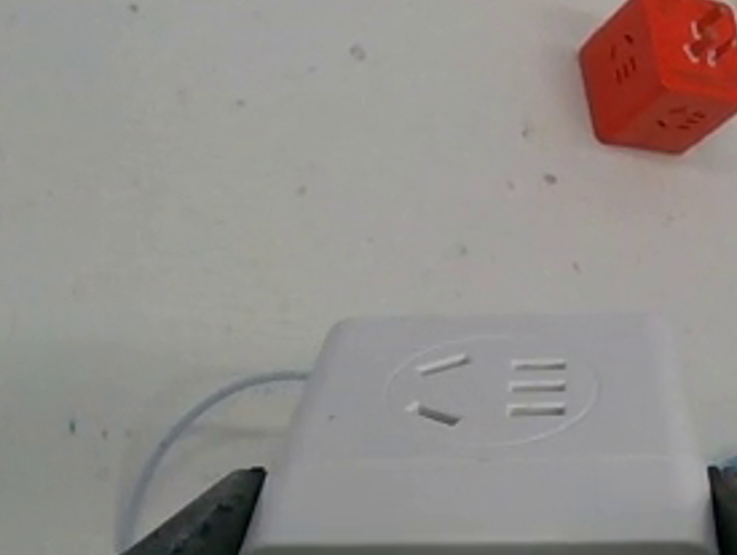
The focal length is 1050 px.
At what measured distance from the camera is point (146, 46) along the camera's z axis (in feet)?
1.476

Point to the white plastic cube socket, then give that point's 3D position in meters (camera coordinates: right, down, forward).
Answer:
[483,441], at (0.015, 0.021, 0.134)

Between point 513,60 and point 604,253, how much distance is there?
0.364 ft

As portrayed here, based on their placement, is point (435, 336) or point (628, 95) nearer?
point (435, 336)

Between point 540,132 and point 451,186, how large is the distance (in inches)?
2.59

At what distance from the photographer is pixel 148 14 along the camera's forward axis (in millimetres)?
458

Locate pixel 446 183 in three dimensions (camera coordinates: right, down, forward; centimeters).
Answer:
(3.6, -4.2, 47.9)

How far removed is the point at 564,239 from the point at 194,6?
193 millimetres

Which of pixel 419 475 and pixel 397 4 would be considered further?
pixel 397 4

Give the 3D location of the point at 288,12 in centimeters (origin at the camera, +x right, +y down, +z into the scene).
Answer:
(-3.4, -11.9, 48.6)

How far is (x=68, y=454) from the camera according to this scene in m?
0.369

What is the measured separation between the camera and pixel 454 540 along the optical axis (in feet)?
0.393

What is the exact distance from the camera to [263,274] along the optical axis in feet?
1.393

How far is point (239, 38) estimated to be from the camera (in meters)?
0.470

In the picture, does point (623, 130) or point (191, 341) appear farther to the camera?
point (623, 130)

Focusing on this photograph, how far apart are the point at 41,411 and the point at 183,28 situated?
177mm

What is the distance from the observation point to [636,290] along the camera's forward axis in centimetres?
49.4

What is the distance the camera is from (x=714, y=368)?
1.609 ft
